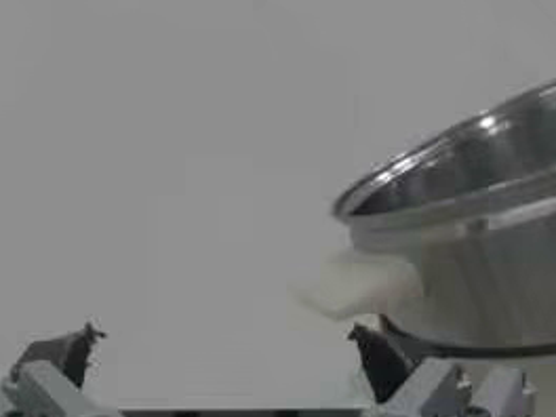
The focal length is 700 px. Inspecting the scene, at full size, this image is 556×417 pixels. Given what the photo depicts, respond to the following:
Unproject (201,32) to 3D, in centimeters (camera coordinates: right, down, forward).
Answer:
(-7.4, -16.7, 65.0)

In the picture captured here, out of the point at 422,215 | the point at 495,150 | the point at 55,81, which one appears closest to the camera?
the point at 422,215

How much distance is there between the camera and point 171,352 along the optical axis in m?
0.675

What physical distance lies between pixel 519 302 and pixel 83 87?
1.516 ft

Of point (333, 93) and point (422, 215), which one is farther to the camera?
point (333, 93)

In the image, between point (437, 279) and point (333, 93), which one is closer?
point (437, 279)

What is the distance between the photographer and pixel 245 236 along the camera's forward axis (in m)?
0.677

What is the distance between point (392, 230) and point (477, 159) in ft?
0.670

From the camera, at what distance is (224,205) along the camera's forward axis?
670 millimetres

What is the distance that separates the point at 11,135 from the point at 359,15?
0.352 meters

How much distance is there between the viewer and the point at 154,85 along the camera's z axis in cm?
64.7

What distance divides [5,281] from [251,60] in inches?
12.50

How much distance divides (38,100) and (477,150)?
388 millimetres

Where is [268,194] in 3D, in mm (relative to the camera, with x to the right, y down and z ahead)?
(-11, -14, 677)

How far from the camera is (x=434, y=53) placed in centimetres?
69.3

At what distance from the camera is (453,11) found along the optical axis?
693 millimetres

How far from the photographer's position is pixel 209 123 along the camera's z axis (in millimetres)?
660

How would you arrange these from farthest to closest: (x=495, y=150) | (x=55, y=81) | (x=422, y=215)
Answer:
(x=55, y=81), (x=495, y=150), (x=422, y=215)

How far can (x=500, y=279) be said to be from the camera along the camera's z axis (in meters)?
0.304

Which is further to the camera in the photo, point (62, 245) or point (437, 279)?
point (62, 245)

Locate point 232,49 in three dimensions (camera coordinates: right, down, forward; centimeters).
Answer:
(-4.5, -15.2, 65.7)

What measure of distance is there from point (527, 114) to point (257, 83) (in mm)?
254

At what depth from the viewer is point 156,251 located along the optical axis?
0.663m
